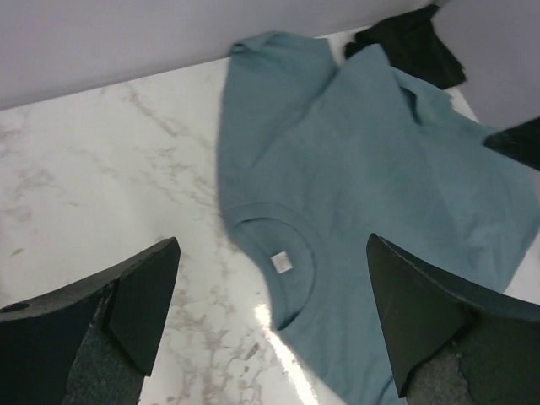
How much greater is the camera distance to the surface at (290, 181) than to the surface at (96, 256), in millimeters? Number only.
113
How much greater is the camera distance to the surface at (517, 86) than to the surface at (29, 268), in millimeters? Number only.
297
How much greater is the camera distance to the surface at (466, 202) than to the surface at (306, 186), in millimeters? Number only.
103
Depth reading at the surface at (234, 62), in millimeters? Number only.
526
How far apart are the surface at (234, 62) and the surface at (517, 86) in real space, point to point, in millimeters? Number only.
569
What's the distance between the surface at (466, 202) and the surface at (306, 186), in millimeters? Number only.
325
